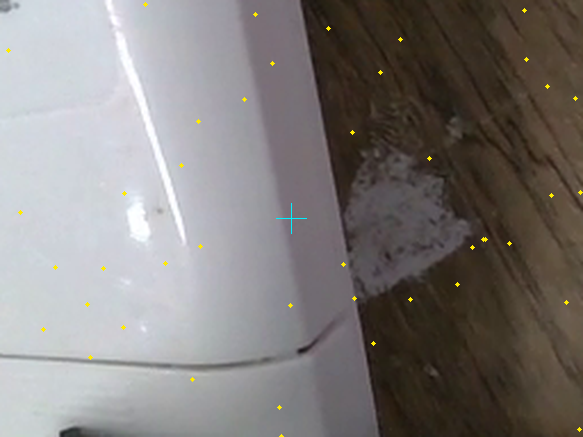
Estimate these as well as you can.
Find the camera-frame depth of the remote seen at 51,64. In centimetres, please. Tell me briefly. Looks like 8.5 centimeters.
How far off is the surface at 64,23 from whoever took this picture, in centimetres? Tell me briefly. Around 8.3 centimeters.
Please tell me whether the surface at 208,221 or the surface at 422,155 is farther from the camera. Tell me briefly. The surface at 422,155 is further.
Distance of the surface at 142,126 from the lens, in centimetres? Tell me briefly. Its depth is about 8.3 centimeters.
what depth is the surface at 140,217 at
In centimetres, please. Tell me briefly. It's roughly 8.7 centimeters from the lens.
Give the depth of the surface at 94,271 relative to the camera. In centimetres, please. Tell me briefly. Roughly 9.1 centimeters.
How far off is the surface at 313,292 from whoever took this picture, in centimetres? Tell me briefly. It's about 9.0 centimeters away.
